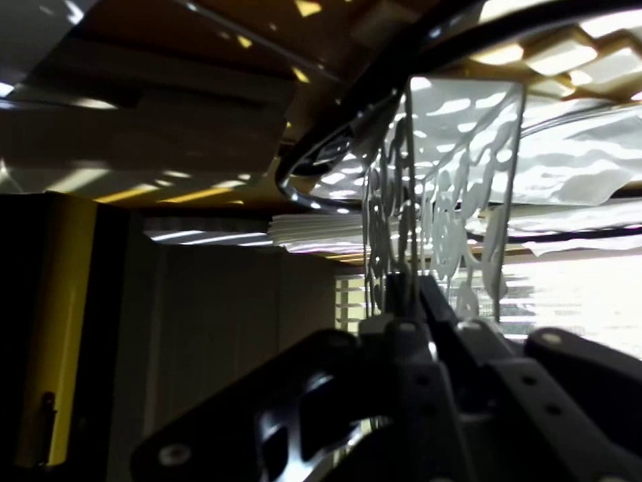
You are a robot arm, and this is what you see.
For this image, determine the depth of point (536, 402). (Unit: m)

0.091 meters

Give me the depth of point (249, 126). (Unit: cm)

20.4 centimeters

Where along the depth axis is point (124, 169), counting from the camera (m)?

0.185 meters

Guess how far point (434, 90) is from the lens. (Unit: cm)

18.5 centimeters

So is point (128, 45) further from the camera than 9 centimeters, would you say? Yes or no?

Yes

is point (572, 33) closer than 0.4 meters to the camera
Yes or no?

Yes

